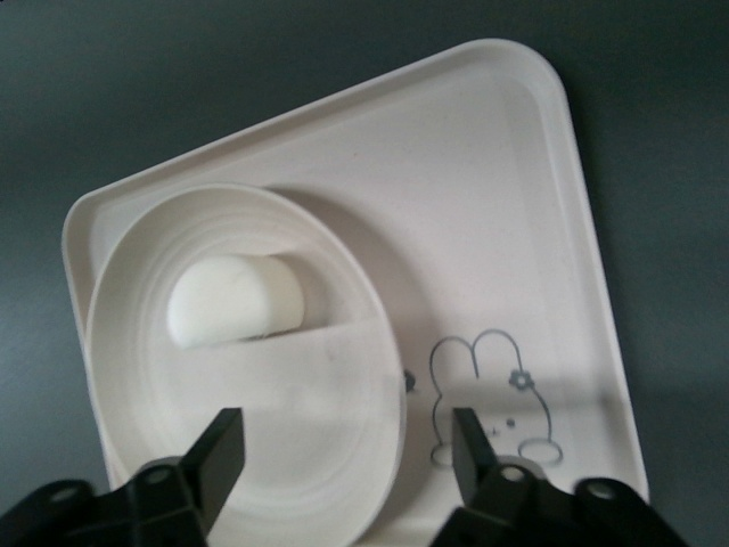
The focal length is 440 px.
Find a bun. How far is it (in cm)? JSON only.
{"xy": [235, 300], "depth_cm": 19.7}
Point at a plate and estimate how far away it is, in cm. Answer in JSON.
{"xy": [376, 331], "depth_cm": 21.2}
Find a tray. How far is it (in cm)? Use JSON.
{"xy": [513, 171], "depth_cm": 18.4}
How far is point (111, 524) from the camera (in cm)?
10.2
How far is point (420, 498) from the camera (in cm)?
20.9
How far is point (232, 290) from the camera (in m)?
0.197
